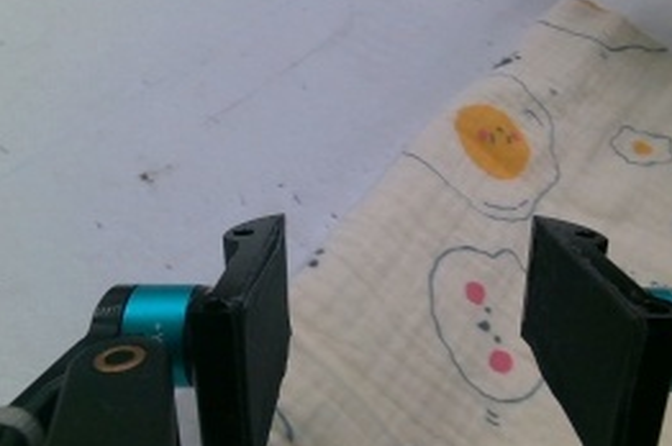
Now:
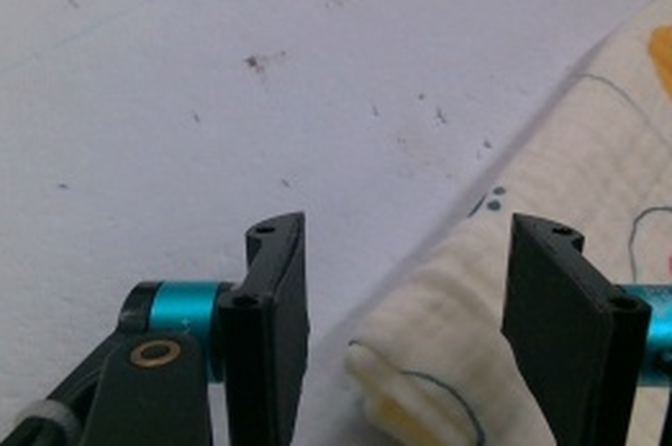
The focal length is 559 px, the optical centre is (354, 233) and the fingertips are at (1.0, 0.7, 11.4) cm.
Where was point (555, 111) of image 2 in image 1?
[377, 184]
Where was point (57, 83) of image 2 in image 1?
out of view
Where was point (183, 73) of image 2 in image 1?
[89, 192]
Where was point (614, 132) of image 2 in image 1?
[415, 194]
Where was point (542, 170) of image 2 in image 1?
[353, 232]
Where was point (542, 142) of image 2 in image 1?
[358, 210]
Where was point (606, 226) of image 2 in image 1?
[407, 268]
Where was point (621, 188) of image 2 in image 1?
[422, 237]
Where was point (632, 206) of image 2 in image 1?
[432, 249]
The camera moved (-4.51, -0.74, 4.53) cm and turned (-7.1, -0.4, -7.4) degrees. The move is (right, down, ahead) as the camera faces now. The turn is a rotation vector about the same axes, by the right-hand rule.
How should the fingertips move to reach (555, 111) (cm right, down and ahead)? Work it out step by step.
Match in image 1: (377, 184)
Lens distortion: small
Corrected for the turn = (377, 184) rotated by (7.1, 0.4, 7.4) degrees = (392, 117)
Disparity in x = 392 − 555 = -163 px
Pixels from centre = 392 − 354 = 38 px
Depth = (focal length × move right − pixels from centre × move ahead) ÷ disparity = (559 × (-4.51) − 38 × 4.53) ÷ (-163) = (-2521.09 − 172.14) ÷ (-163) = -2693.23 ÷ (-163) = 16.5 cm
Right of the camera = (x − centre x) × depth ÷ focal length = (555 − 354) × 16.5 ÷ 559 = 5.9 cm
Down from the camera = (y − centre y) × depth ÷ focal length = (111 − 233) × 16.5 ÷ 559 = -3.6 cm
From the fingertips = (right, down, depth) − fingertips = (5.9, -3.6, 16.5) − (1.0, 0.7, 11.4) = (4.9, -4.3, 5.1) cm
Would the fingertips close on that exact spot? no
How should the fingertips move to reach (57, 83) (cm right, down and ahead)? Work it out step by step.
Match in image 1: out of view, so can't triangulate
Estimated depth ≈ 15.2 cm
Right of the camera = (x − centre x) × depth ÷ focal length = (57 − 354) × 15.2 ÷ 559 = -8.1 cm
Down from the camera = (y − centre y) × depth ÷ focal length = (83 − 233) × 15.2 ÷ 559 = -4.1 cm
From the fingertips = (right, down, depth) − fingertips = (-8.1, -4.1, 15.2) − (1.0, 0.7, 11.4) = (-9.1, -4.8, 3.8) cm
Would the fingertips close on that exact spot? no
